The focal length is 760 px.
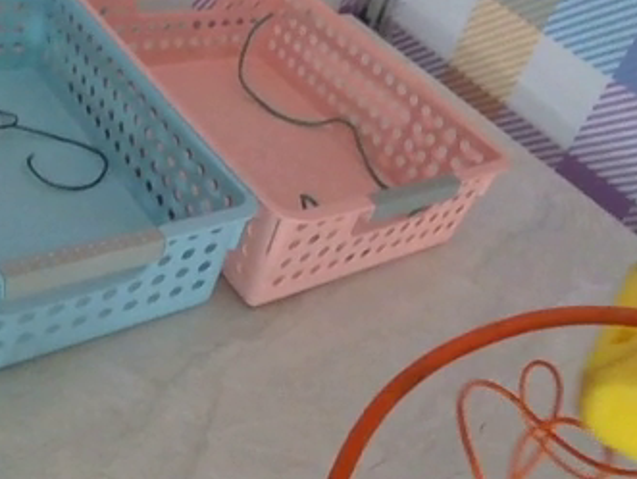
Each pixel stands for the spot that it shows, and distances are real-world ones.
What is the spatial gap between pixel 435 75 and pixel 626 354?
2.479 ft

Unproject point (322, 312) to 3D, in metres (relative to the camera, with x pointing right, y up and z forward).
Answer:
(0.002, -0.047, 0.482)

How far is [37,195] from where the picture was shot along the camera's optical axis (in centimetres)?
47.9

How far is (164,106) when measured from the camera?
0.457 m

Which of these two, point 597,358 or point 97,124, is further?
point 97,124

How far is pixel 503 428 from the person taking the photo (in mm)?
452

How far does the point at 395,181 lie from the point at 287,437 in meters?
0.266

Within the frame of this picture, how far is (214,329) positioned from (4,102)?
0.797 ft

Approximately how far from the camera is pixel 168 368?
41.4 centimetres

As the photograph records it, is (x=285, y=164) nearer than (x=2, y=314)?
No

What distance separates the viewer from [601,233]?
0.653m

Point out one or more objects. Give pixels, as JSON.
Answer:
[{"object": "orange cable", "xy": [478, 337]}]

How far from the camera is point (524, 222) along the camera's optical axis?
2.069 ft

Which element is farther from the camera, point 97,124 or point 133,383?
point 97,124

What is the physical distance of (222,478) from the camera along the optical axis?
1.222 feet

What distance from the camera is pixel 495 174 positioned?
518 millimetres

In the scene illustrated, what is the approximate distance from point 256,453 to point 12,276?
154 mm

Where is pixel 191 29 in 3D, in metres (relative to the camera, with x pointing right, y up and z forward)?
(-0.107, 0.177, 0.638)
